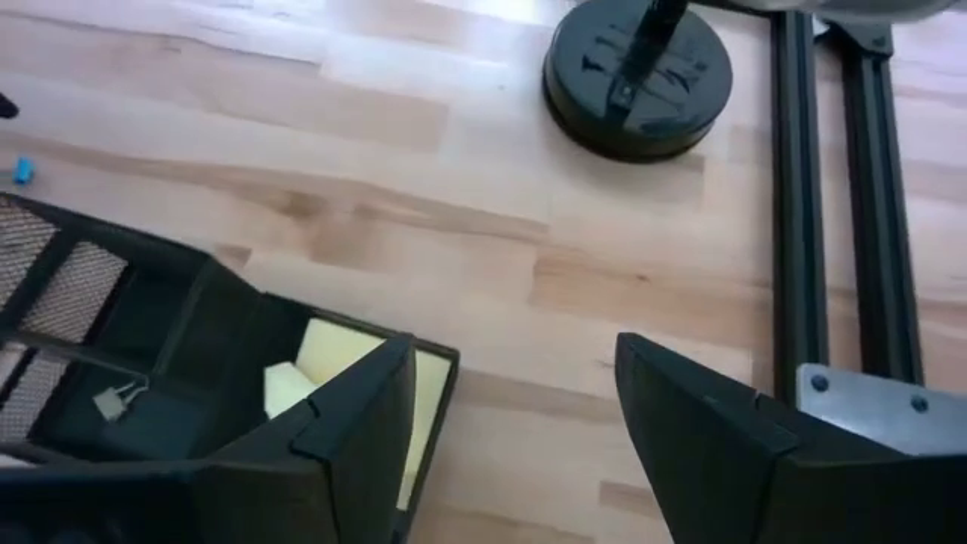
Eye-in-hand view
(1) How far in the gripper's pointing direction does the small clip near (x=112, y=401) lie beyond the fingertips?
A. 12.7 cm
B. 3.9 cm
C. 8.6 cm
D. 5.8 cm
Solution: A
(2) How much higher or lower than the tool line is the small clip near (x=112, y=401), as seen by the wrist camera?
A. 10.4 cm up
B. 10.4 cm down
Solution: B
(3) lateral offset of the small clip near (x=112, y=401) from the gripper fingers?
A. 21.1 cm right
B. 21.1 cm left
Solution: B
